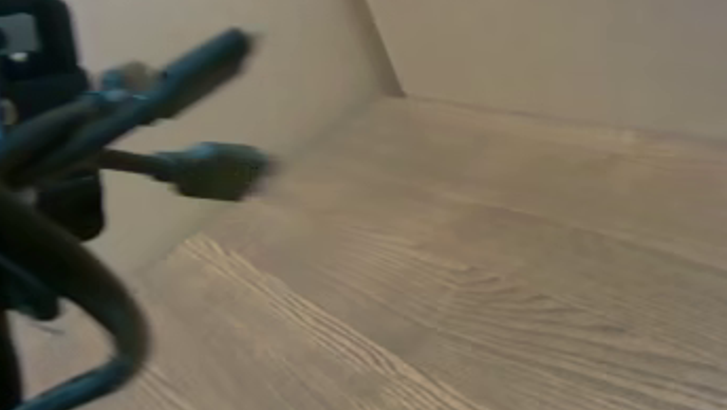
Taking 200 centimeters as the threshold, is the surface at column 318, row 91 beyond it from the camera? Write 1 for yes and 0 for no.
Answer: 0
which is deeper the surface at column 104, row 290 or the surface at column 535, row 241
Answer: surface at column 535, row 241
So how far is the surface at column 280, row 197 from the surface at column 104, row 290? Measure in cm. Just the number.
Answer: 91
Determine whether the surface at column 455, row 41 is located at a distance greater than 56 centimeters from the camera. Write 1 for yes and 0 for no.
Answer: 1
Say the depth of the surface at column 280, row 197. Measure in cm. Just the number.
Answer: 99
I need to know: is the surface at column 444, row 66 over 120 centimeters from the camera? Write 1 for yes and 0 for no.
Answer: 0
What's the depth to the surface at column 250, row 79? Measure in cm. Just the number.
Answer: 105
